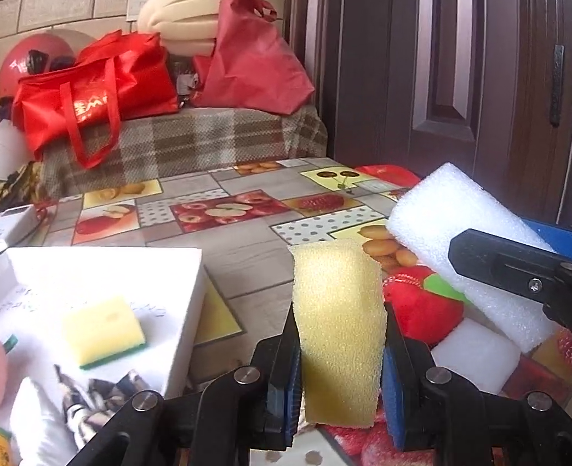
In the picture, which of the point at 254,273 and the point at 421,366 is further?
the point at 254,273

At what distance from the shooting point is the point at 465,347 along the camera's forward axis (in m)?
0.192

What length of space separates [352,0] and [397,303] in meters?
0.872

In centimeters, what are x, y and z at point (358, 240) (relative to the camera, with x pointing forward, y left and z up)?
(40.2, -8.7, -0.9)

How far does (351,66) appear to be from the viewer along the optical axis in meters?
0.832

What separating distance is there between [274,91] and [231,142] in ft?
0.517

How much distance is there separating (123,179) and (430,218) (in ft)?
2.432

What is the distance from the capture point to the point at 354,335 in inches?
3.52

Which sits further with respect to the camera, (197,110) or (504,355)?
(197,110)

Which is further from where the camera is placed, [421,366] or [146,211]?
[146,211]

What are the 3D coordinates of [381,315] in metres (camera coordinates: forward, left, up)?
(0.095, -0.028, -0.024)

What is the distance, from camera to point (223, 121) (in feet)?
2.504

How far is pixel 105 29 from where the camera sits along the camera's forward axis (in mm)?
809

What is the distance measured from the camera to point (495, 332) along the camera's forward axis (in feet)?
0.664

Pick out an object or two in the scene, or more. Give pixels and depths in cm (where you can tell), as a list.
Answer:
- yellow sponge (341, 332): 8.9 cm
- white tray (179, 313)

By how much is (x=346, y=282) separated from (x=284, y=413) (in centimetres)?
4.1

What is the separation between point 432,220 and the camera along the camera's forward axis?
0.129 m

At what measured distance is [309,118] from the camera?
0.827 meters
